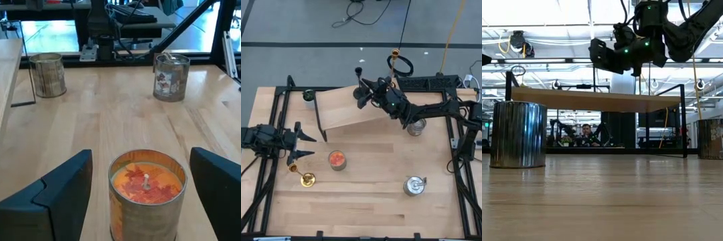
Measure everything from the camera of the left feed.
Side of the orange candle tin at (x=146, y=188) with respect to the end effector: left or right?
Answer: right
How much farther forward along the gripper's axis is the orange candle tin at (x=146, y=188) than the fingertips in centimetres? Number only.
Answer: 9.5
